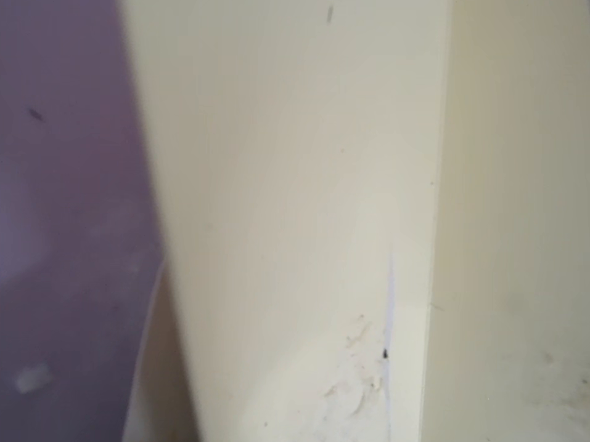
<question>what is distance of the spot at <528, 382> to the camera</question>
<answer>Around 14.1cm.</answer>
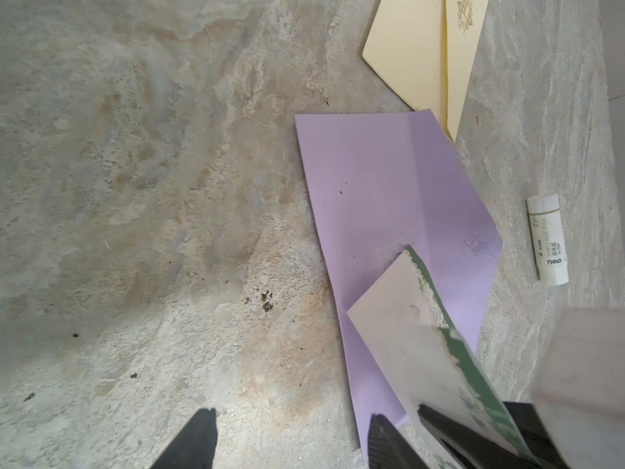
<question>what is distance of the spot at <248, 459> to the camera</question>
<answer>Around 16.1cm.</answer>
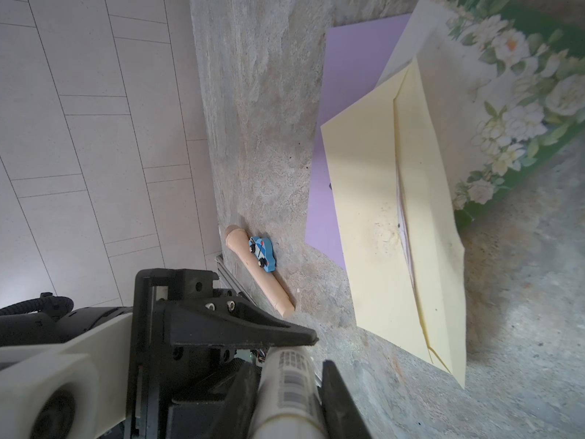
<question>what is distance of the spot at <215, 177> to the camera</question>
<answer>Around 66.7cm.</answer>
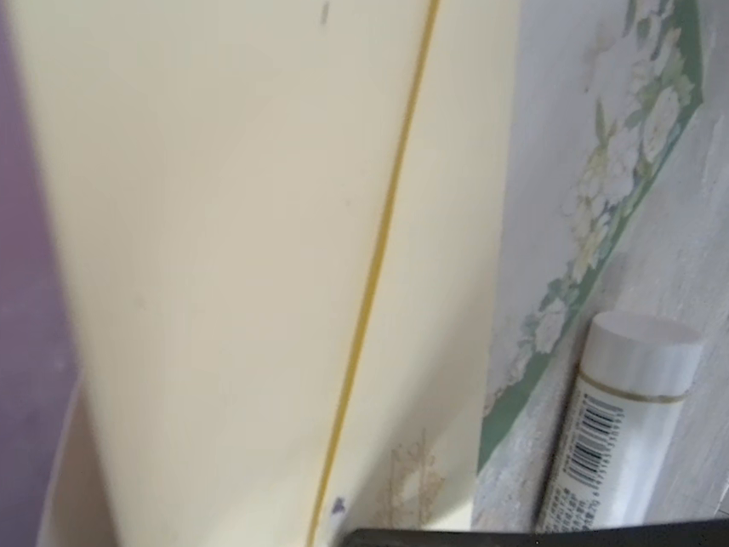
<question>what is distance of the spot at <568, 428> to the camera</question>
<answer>Around 21.1cm.</answer>
